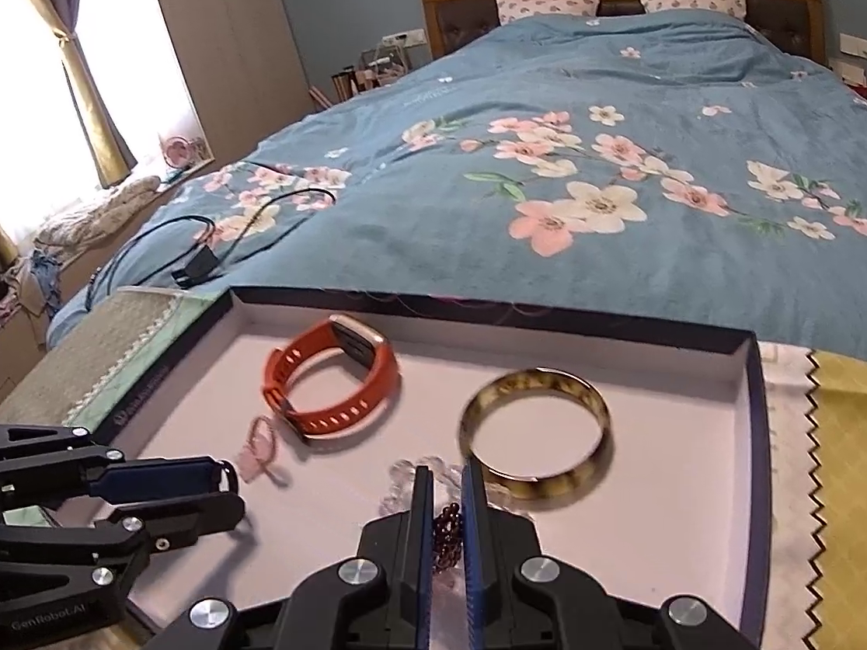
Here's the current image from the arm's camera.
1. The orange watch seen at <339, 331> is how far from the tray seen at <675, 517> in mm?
177
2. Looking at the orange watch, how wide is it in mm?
62
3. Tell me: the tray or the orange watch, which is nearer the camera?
tray
